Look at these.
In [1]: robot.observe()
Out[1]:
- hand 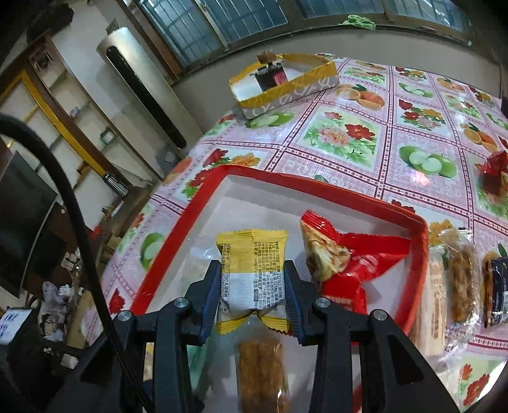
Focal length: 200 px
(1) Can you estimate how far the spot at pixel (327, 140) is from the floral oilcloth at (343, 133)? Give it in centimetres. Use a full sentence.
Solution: Going straight from the floral oilcloth at (343, 133) to the spot at pixel (327, 140) covers 2.7 cm.
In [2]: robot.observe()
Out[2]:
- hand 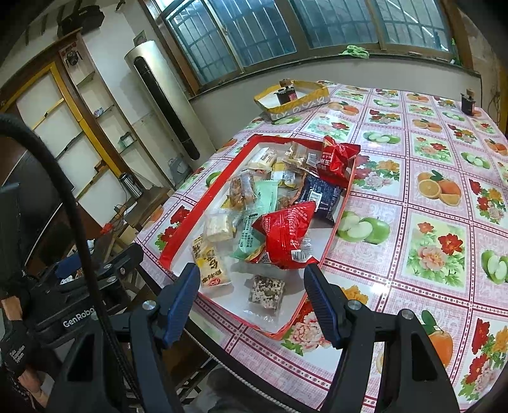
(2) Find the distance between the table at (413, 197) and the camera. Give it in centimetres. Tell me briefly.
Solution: The depth of the table at (413, 197) is 21.2 cm.
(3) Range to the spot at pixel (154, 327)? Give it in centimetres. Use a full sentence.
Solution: From where the picture was taken, the spot at pixel (154, 327) is about 6.5 cm away.
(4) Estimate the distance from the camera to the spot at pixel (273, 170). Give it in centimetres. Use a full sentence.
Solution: Along the camera's viewing axis, the spot at pixel (273, 170) is 31.0 cm out.
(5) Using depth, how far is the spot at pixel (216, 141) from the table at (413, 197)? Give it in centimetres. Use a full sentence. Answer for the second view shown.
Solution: A string stretched from the spot at pixel (216, 141) to the table at (413, 197) would measure 223.2 cm.
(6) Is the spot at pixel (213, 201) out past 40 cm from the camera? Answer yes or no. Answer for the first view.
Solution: no
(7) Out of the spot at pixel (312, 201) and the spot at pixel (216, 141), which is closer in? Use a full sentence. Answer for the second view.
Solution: Of the spot at pixel (312, 201) and the spot at pixel (216, 141), nearest the camera position is the spot at pixel (312, 201).
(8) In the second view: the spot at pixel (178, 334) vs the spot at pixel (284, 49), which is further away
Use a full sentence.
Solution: Of the spot at pixel (178, 334) and the spot at pixel (284, 49), the one with the larger depth is the spot at pixel (284, 49).
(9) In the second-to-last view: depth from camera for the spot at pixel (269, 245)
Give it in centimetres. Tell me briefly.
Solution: The depth of the spot at pixel (269, 245) is 12.6 cm.
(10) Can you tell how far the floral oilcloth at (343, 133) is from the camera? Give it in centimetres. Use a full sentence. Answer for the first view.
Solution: Looking through the camera, the floral oilcloth at (343, 133) is about 21.4 cm away.
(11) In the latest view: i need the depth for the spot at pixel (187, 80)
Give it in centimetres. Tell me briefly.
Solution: The depth of the spot at pixel (187, 80) is 164.3 cm.
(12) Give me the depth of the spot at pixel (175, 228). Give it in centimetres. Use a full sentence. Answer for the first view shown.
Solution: Along the camera's viewing axis, the spot at pixel (175, 228) is 18.1 cm out.
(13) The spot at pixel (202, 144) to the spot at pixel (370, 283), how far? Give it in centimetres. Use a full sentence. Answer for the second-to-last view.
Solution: The spot at pixel (202, 144) and the spot at pixel (370, 283) sit about 30.2 cm from each other.
